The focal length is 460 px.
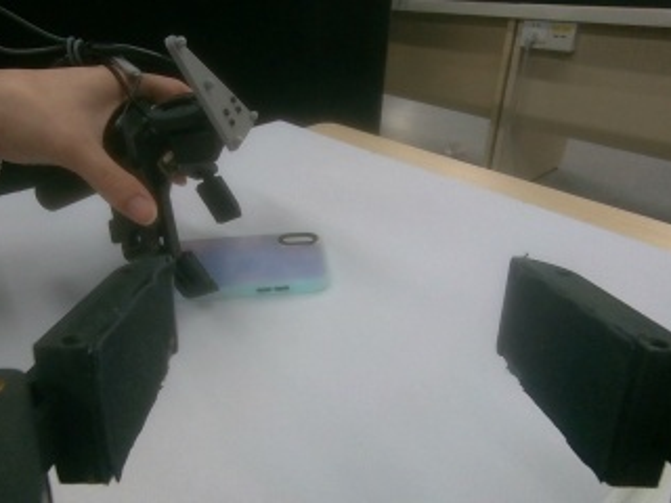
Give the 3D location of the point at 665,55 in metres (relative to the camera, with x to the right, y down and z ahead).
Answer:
(0.912, -0.545, 1.339)

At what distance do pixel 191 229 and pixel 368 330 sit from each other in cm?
20.6

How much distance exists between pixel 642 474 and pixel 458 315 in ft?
0.799

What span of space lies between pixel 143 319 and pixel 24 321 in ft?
0.973

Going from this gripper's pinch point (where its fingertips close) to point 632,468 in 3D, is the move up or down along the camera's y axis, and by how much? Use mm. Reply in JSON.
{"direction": "down", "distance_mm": 28}

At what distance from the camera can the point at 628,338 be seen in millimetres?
73

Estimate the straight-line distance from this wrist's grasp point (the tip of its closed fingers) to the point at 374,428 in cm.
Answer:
15.4

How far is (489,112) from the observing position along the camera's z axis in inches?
69.24

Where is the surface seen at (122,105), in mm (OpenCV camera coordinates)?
(-134, -92, 276)

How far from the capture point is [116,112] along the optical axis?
27.5 cm

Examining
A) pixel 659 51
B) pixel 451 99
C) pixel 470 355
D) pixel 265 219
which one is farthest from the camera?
pixel 451 99

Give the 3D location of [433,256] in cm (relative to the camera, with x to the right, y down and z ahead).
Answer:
(7.9, 0.4, 38.0)

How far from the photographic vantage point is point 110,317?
0.068 meters

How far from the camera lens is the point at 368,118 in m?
1.556

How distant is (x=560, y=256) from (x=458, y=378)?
0.559 feet

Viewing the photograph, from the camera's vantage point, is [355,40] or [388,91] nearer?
[355,40]

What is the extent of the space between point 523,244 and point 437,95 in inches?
64.25

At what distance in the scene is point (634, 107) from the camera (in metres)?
1.442

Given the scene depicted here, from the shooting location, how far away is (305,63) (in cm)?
140.6

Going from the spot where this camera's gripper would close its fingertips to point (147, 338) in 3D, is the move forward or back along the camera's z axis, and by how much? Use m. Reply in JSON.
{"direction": "back", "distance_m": 0.034}

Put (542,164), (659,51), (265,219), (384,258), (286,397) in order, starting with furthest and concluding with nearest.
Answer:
(542,164) > (659,51) > (265,219) > (384,258) > (286,397)

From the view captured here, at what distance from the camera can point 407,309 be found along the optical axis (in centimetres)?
32.4

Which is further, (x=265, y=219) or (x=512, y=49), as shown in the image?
(x=512, y=49)

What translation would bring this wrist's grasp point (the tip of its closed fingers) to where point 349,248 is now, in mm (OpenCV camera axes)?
(11, -9, 279)

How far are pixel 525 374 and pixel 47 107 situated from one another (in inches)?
11.01

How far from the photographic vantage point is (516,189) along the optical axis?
535 millimetres

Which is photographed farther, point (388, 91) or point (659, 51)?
point (388, 91)
